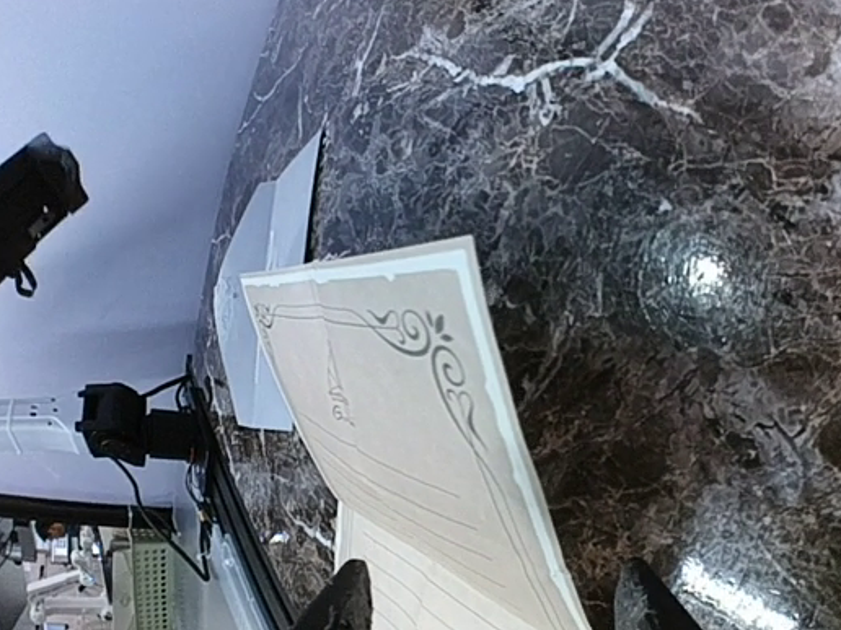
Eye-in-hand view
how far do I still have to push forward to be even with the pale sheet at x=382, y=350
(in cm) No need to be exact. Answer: Something like 6 cm.
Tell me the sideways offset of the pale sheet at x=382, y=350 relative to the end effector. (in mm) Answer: About 29 mm left, I think.
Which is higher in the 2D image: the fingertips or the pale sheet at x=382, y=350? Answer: The pale sheet at x=382, y=350 is higher in the 2D image.
